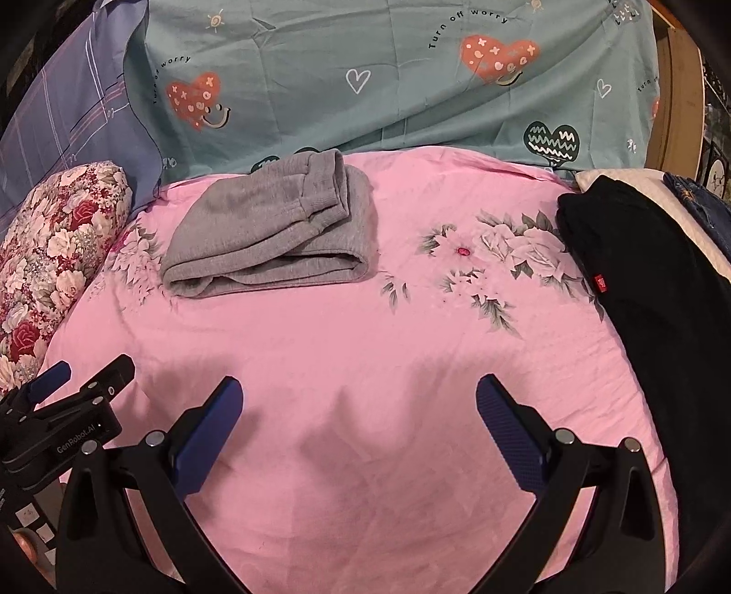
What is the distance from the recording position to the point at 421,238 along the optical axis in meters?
0.339

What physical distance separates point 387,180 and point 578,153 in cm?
46.1

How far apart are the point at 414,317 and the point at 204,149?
58.7 centimetres

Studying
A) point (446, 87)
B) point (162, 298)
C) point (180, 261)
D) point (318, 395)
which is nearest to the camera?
point (318, 395)

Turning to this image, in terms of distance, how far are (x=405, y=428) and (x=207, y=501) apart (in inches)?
6.45

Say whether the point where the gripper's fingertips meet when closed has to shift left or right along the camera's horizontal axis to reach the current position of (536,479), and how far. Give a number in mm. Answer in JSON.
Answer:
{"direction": "right", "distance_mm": 49}

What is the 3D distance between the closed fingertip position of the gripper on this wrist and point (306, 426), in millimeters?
99

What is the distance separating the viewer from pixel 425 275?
301mm

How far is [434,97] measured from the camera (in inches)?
15.08

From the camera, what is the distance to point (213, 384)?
0.726 feet

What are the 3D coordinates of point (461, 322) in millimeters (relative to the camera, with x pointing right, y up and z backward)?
(95, -23, -257)

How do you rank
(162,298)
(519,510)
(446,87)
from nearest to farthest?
1. (519,510)
2. (162,298)
3. (446,87)

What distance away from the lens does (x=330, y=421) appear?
0.645 ft

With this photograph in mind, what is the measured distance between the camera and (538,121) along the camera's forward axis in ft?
1.363

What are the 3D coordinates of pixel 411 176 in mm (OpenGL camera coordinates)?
(79, 195, -415)

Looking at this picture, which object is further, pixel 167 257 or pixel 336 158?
pixel 336 158

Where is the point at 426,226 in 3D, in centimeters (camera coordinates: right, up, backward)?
(8.4, 9.3, -35.3)

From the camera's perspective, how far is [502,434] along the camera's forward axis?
0.274 feet

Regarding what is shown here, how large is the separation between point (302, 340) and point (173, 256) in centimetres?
18.0

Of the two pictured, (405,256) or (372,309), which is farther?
(405,256)

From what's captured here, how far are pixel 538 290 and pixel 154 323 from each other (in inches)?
18.10

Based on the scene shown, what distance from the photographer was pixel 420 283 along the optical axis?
0.960 ft

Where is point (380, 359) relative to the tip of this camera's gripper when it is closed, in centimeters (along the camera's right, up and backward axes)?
(1.5, -1.6, -10.9)

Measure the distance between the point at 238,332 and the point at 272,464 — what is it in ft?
0.459

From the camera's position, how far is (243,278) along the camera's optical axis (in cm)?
27.9

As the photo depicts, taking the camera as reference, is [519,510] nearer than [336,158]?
Yes

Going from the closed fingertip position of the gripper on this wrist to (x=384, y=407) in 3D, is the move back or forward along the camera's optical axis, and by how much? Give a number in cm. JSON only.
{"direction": "forward", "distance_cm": 7.6}
